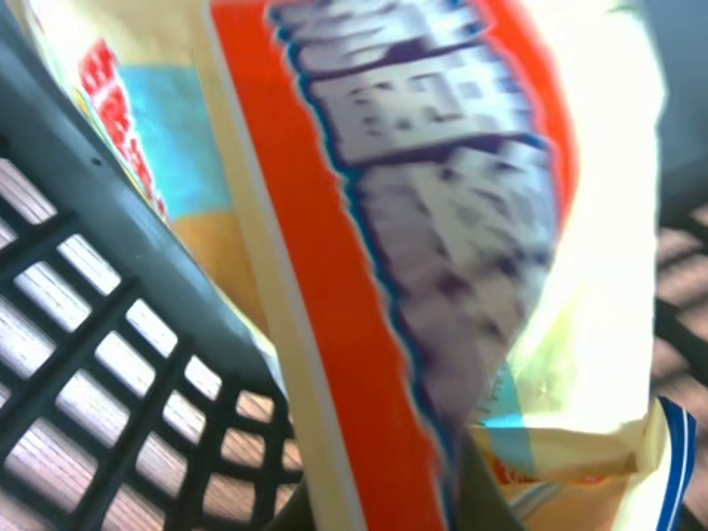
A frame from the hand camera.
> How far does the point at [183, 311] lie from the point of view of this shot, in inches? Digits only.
9
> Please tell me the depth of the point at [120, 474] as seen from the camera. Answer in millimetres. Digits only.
166
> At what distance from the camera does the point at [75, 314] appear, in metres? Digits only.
0.18
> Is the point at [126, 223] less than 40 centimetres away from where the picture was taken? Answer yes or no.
yes
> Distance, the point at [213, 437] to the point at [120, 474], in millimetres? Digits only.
44
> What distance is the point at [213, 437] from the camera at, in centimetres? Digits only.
21
